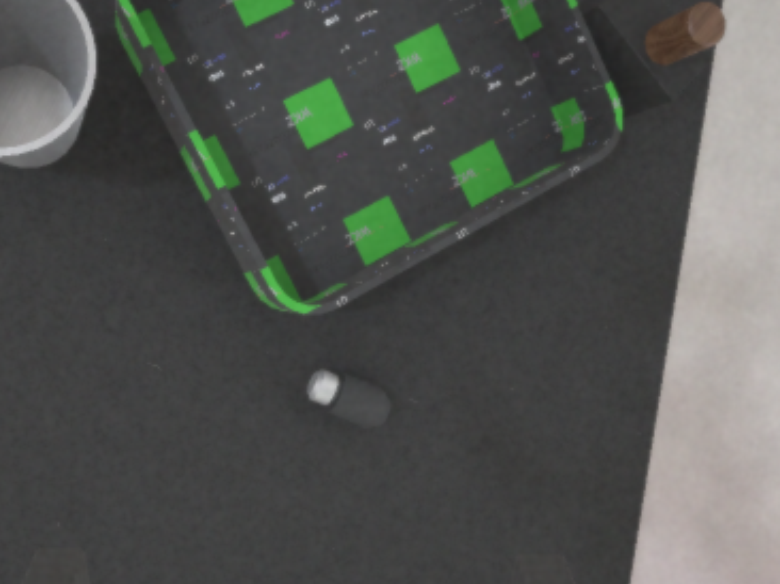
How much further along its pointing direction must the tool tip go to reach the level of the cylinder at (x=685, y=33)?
approximately 30.8 centimetres

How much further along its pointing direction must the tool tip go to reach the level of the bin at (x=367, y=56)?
approximately 35.9 centimetres

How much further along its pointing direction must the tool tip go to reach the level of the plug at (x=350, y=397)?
approximately 25.5 centimetres

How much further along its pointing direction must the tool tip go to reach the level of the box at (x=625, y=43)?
approximately 33.6 centimetres

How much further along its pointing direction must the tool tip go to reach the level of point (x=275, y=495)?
approximately 24.3 centimetres

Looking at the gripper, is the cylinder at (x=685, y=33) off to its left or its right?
right

